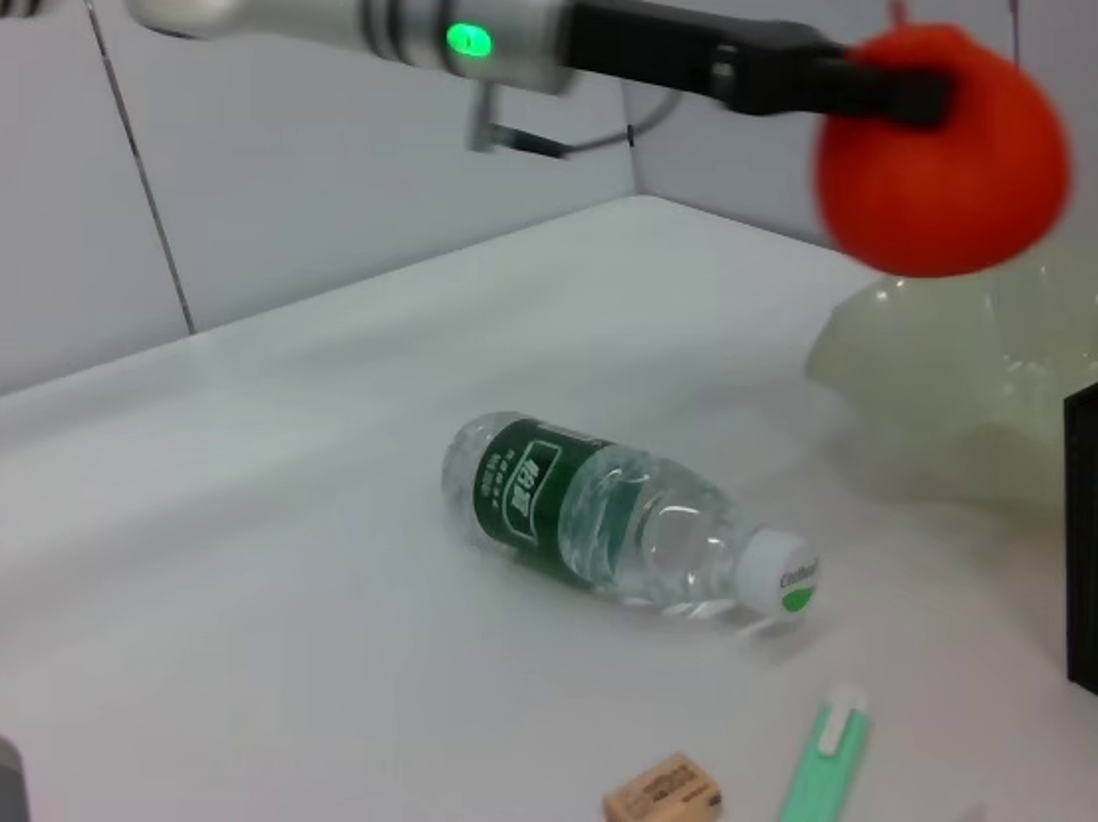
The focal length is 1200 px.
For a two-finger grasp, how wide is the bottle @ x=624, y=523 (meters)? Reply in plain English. The true width of the bottle @ x=624, y=523 is 0.064 m.
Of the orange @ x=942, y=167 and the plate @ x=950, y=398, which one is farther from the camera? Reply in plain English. Looking at the plate @ x=950, y=398 and the orange @ x=942, y=167, the one further back is the plate.
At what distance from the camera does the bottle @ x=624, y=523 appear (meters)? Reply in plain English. From the lens, the bottle @ x=624, y=523 is about 0.483 m away.
